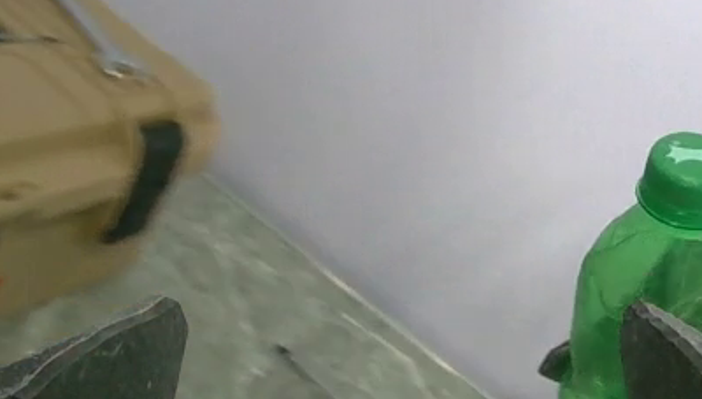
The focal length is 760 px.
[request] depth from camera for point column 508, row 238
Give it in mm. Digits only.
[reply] 850
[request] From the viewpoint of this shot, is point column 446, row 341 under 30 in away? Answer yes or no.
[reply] No.
